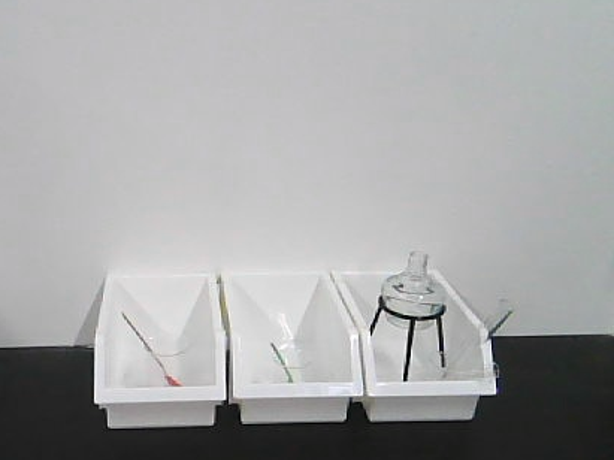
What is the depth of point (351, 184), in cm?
99.6
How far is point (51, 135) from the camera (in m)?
0.951
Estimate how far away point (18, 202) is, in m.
0.981
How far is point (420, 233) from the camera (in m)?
1.035
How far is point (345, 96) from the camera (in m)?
0.950
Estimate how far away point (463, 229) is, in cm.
103.7
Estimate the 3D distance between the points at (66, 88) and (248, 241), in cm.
31.4
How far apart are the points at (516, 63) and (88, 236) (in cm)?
60.7
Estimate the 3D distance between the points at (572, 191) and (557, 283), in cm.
13.9
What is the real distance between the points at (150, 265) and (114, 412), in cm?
24.8
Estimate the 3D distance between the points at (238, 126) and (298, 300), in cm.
26.2
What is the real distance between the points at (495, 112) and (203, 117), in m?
0.388
